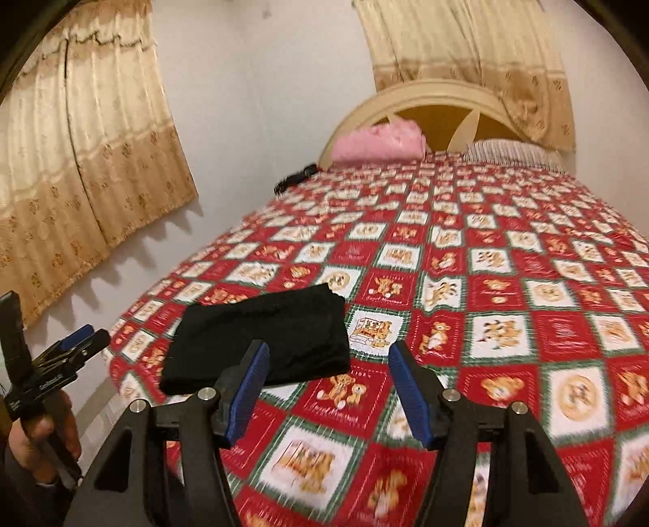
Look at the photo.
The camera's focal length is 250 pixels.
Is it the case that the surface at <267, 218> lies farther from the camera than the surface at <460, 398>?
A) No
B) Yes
B) Yes
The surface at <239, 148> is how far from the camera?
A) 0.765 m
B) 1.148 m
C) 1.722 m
C) 1.722 m
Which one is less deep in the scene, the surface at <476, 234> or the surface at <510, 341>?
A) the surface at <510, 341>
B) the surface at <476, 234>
A) the surface at <510, 341>
